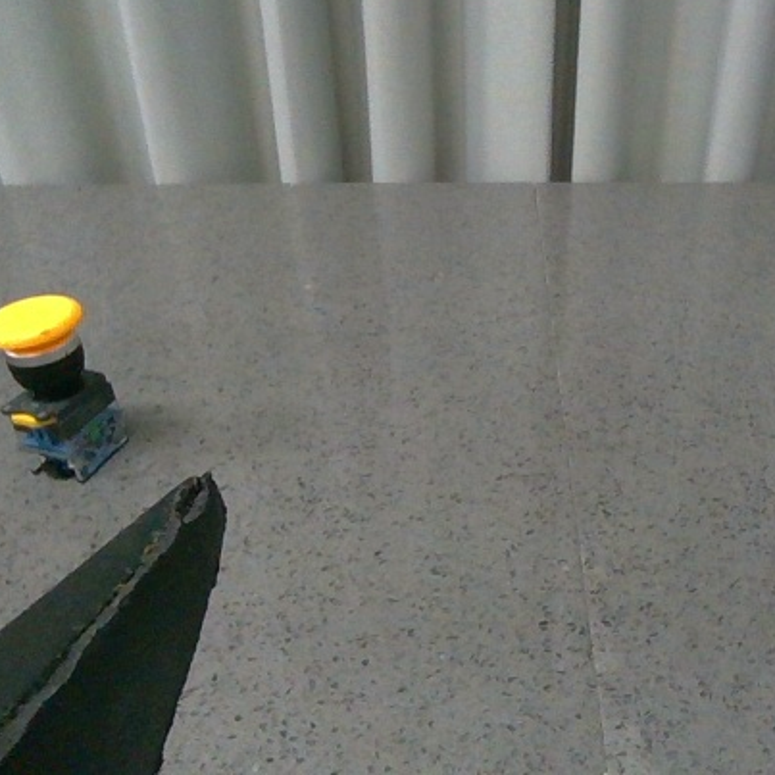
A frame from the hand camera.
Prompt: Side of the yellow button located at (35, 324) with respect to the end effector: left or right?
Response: Left.

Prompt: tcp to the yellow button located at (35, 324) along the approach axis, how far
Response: 0.195 m.

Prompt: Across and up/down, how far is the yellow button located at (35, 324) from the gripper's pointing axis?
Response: Left: 0.181 m, then down: 0.088 m.

